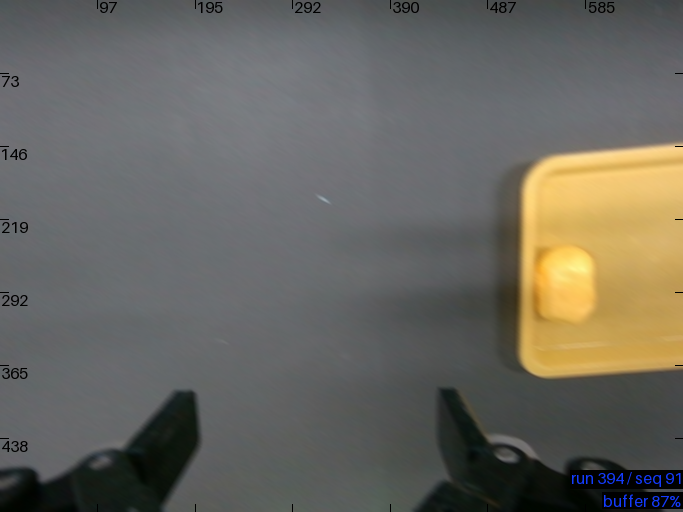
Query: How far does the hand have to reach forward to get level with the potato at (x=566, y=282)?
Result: 28.1 cm.
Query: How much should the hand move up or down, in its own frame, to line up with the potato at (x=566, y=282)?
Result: 1.3 cm up.
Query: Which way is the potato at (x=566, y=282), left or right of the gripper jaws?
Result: Right.
